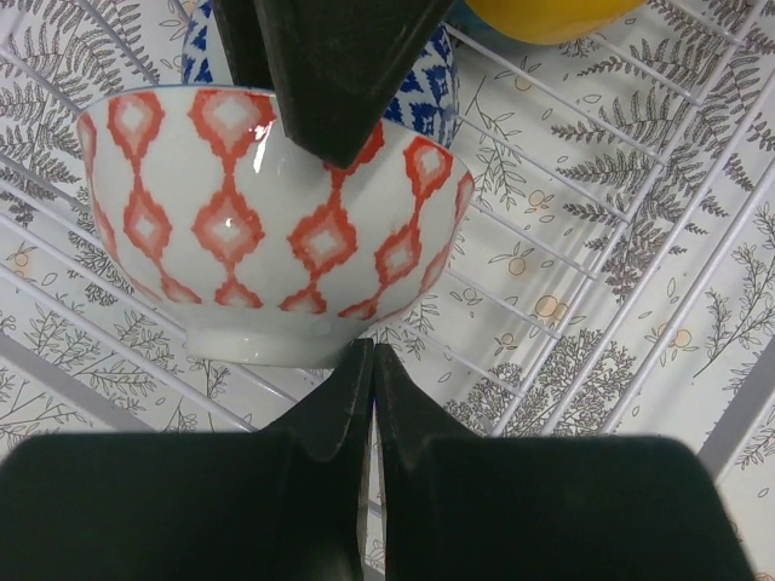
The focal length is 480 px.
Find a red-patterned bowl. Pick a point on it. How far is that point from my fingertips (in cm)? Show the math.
Where the fingertips would meet: pixel (373, 352), depth ≈ 14.9 cm
Red-patterned bowl: pixel (275, 251), depth ≈ 10.3 cm
Ahead = object depth - fingertip depth = 10.3 - 14.9 = -4.6 cm
Right of the fingertips ≈ -2.1 cm
Down from the fingertips ≈ -2.7 cm
Straight-line distance = sqrt(ahead^2 + right^2 + down^2) = sqrt((-4.6)^2 + (-2.1)^2 + (-2.7)^2) = 5.7 cm
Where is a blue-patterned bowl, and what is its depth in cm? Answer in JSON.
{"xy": [424, 105], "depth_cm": 16.7}
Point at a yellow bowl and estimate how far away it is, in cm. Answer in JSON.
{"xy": [528, 21], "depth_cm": 17.6}
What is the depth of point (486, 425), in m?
0.233
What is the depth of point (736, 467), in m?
0.229
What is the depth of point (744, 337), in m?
0.226
